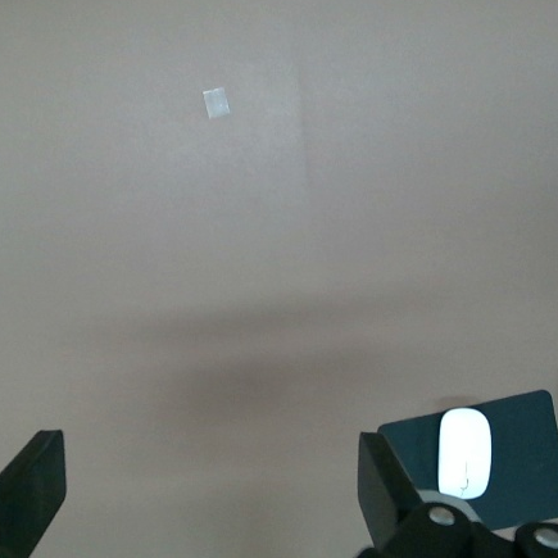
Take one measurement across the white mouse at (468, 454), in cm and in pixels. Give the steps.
Actual span ≈ 5.7 cm
Opposite edges: (439, 454), (490, 454)
Apparent span = 490 − 439 = 51 px
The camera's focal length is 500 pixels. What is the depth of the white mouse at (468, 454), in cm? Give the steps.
Distance = focal length × actual span / apparent span = 500 × 5.7 / 51 = 55.9 cm
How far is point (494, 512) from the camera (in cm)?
59.2
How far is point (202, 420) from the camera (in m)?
0.60
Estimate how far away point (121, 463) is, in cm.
61.1
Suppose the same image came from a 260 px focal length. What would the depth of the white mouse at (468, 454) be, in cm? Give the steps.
Distance = focal length × actual span / apparent span = 260 × 5.7 / 51 = 29.1 cm
